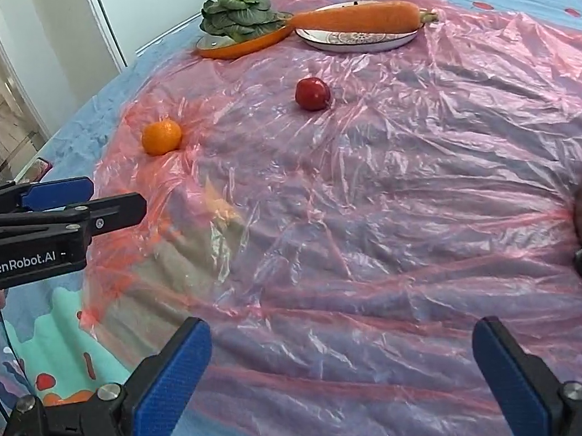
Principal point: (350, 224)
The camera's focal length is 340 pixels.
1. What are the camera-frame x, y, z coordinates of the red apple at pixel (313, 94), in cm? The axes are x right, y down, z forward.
(-2.7, -12.7, 31.4)
